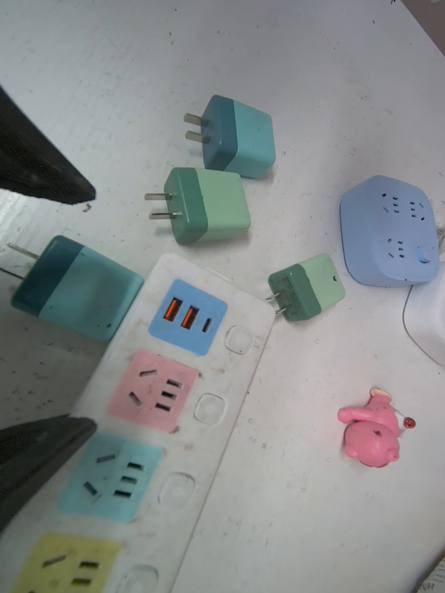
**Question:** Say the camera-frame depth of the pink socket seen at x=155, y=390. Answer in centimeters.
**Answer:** 12.7

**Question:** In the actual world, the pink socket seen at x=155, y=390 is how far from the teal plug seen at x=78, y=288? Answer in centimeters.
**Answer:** 6.2

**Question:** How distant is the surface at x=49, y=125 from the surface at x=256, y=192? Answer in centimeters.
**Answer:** 13.5

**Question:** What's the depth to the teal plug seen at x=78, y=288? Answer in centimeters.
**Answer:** 12.4

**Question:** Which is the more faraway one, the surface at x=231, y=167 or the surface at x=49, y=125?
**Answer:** surface at x=231, y=167

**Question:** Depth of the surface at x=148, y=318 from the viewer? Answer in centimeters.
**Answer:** 13.2

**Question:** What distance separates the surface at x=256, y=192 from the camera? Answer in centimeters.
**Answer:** 21.0

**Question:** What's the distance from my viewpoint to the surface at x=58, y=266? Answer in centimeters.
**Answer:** 12.3

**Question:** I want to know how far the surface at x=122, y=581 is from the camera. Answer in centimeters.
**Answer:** 10.8

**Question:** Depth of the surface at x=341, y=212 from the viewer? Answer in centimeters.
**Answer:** 24.1

